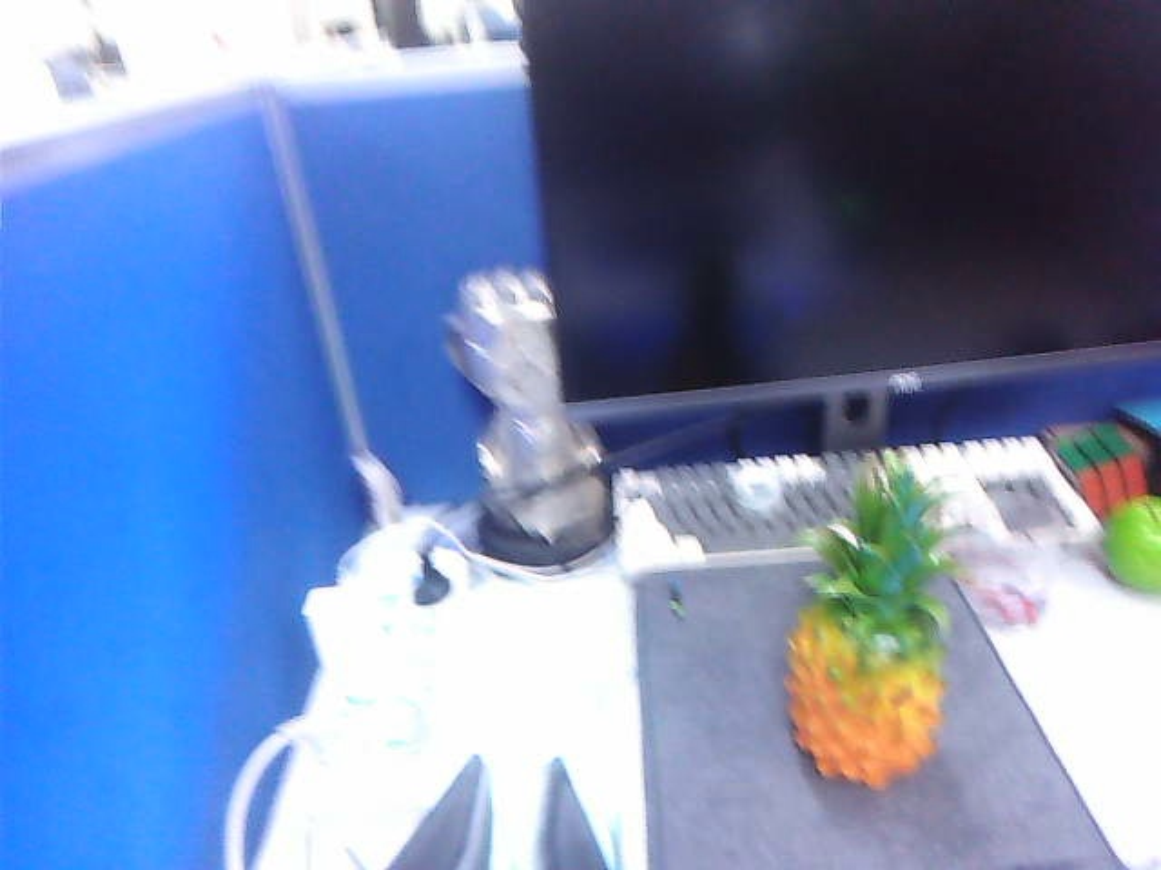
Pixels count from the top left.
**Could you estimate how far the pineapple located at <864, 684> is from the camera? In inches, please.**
19.7 in

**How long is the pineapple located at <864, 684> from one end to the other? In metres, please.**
0.206 m

